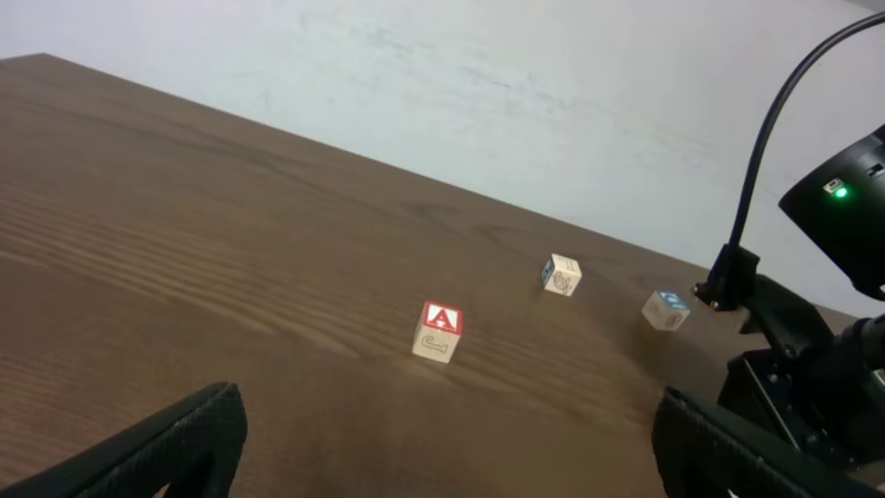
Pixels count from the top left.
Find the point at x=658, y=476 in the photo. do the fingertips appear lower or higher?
higher
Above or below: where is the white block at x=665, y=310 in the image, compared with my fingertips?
above
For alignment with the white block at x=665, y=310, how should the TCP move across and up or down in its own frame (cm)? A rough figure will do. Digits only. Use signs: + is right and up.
(+23, -19)
